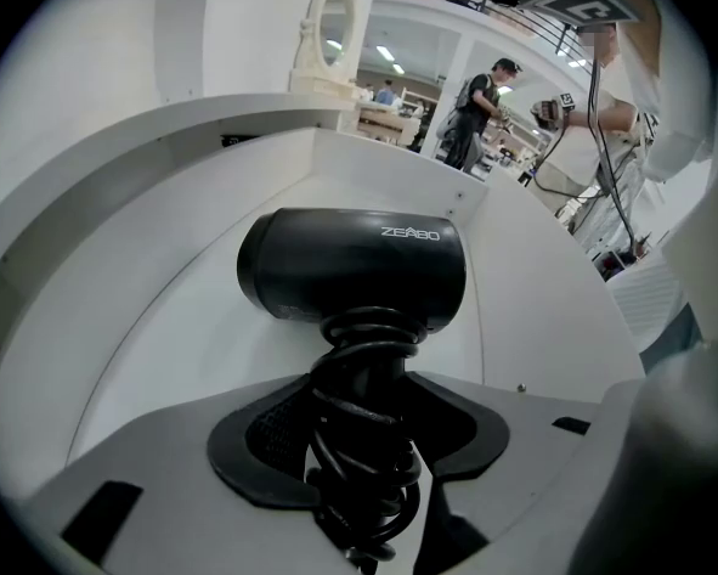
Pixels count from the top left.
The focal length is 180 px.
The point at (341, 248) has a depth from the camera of 8.8 centimeters.
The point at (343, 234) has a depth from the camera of 8.9 centimeters.
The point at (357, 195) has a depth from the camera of 26.7 centimeters.
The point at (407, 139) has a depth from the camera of 85.5 centimeters.
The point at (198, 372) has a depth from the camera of 9.4 centimeters.
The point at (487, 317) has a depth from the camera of 16.0 centimeters.
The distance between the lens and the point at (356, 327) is 9.3 centimeters.
